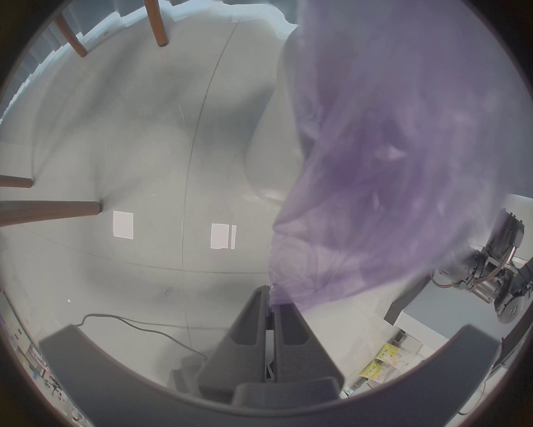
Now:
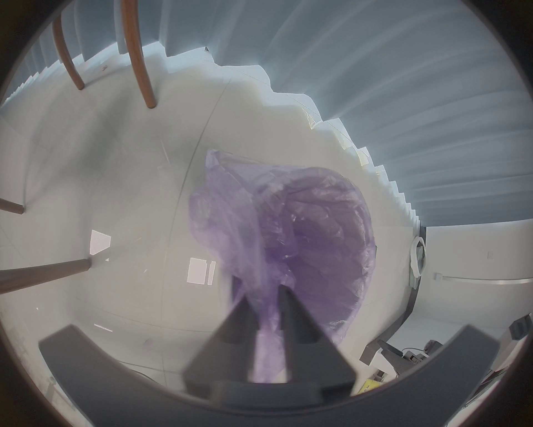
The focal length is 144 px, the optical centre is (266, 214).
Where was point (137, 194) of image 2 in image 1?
[153, 118]
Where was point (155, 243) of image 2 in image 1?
[174, 167]
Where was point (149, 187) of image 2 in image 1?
[166, 109]
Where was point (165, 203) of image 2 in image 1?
[184, 123]
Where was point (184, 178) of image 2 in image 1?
[205, 97]
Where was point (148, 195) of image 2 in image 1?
[165, 117]
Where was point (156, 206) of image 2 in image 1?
[175, 127]
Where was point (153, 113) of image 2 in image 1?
[166, 47]
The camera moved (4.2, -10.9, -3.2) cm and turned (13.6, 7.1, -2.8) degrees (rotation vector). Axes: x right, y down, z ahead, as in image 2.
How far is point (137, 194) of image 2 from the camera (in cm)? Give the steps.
Same point in image 1: (153, 118)
Lens distortion: too large to triangulate
Estimated depth ≈ 25.4 cm
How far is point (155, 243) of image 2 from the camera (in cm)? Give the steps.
Same point in image 1: (174, 167)
Lens distortion: too large to triangulate
Estimated depth ≈ 26.8 cm
